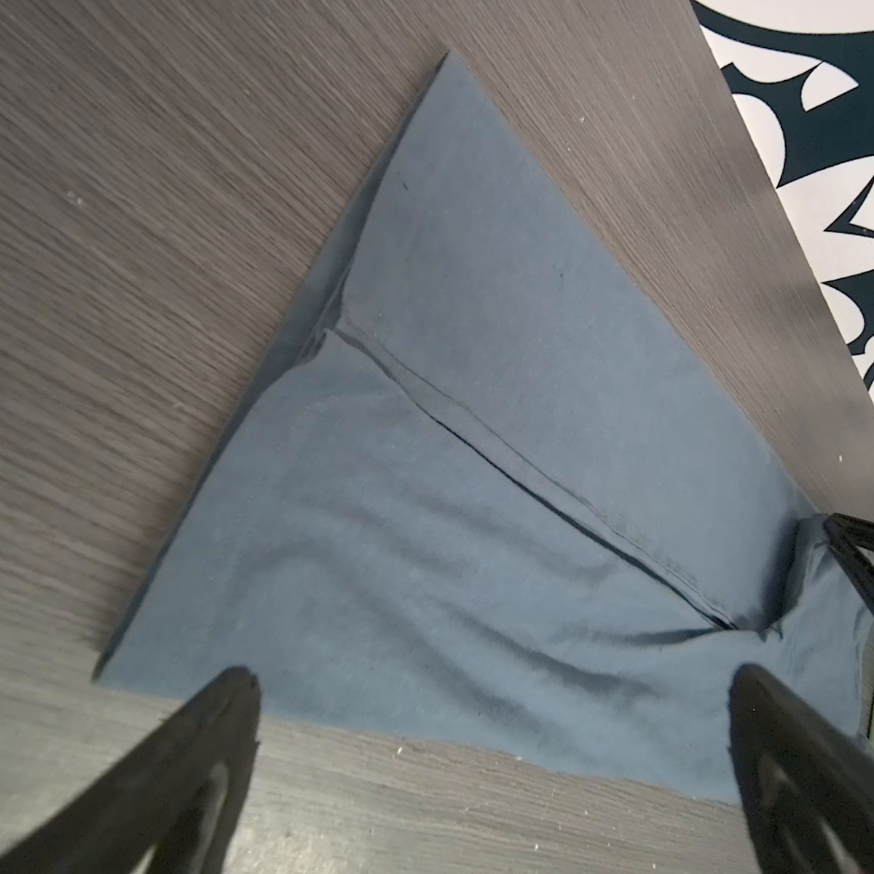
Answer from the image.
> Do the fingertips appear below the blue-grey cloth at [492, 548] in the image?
Yep.
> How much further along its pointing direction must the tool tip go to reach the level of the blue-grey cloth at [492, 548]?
11.9 cm or so.
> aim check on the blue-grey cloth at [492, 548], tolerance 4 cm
Nope
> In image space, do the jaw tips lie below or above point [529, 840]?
In the photo, the jaw tips are above point [529, 840].
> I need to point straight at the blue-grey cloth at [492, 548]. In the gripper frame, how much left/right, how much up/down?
Move 0.5 cm to the right and 6.6 cm down.
